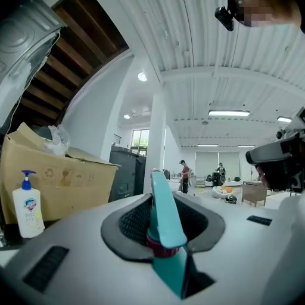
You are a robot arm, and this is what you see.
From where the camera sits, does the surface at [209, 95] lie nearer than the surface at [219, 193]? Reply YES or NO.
YES

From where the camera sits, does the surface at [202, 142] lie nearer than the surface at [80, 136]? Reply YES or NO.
NO

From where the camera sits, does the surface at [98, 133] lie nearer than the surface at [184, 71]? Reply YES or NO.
YES

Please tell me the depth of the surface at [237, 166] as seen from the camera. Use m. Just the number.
4.56

